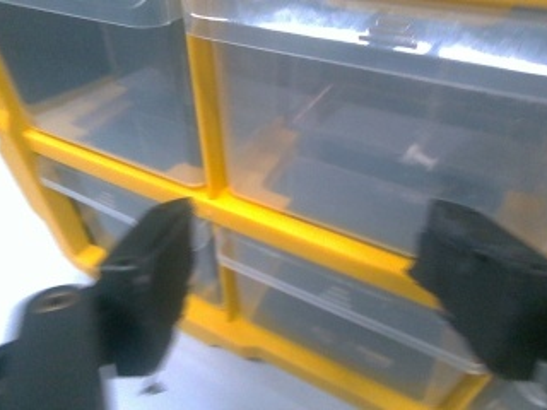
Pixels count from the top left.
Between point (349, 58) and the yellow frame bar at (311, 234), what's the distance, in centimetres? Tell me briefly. Looks like 6.8 centimetres.
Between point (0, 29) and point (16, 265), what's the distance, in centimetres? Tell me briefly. Looks like 18.7 centimetres.
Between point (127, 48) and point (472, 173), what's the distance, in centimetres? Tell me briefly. Looks like 11.7 centimetres.
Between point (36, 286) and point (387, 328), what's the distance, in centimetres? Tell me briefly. Looks like 24.7 centimetres.
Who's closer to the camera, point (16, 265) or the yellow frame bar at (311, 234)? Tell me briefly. Closer: the yellow frame bar at (311, 234)
